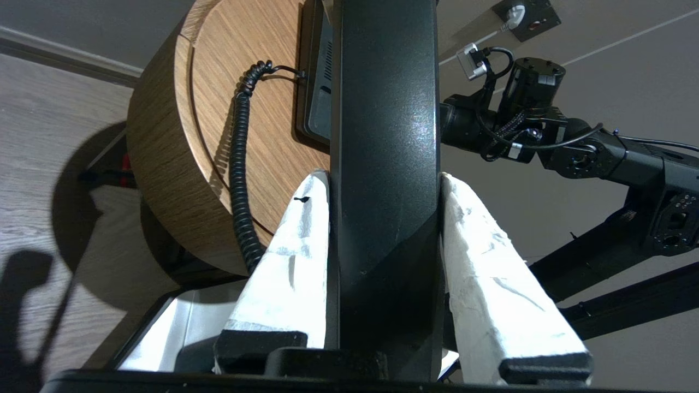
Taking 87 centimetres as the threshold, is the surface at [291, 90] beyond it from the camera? No
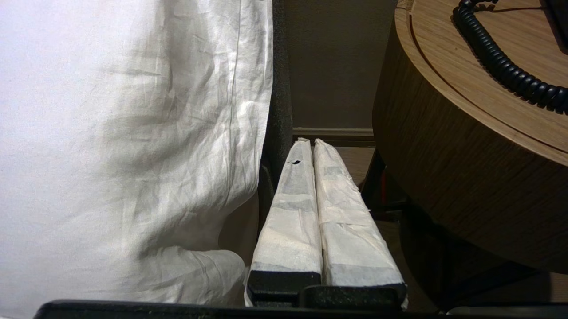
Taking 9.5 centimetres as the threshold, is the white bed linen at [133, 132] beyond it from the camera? Yes
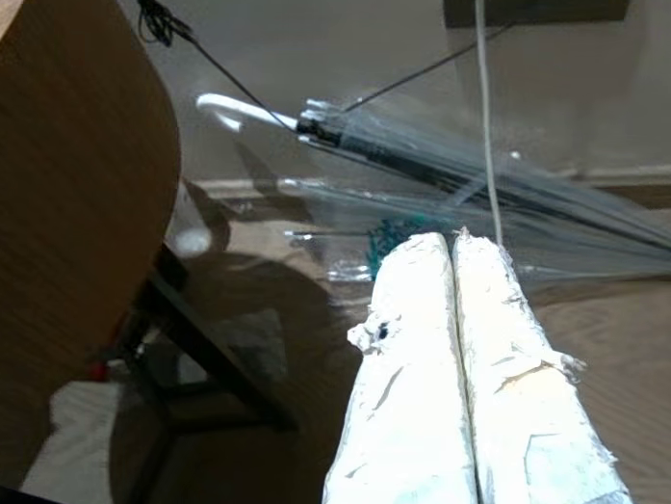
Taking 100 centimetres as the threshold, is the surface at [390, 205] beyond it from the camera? No
